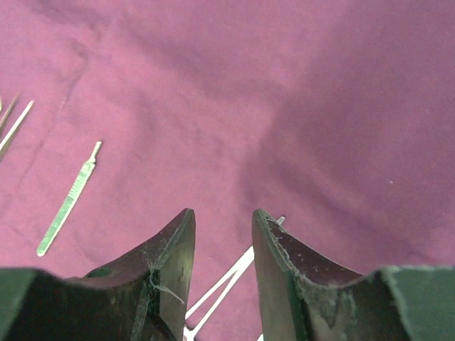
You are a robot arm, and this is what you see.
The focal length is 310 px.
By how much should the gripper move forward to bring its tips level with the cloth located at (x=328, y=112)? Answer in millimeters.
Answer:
Around 110 millimeters to go.
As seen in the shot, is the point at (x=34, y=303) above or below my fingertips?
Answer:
In the shot, the point at (x=34, y=303) is below the fingertips.
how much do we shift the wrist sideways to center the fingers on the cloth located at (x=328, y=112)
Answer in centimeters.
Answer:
Looks like 8.1 centimeters to the right.
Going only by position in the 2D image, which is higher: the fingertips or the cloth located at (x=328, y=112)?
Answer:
In the 2D image, the cloth located at (x=328, y=112) appears higher than the fingertips.
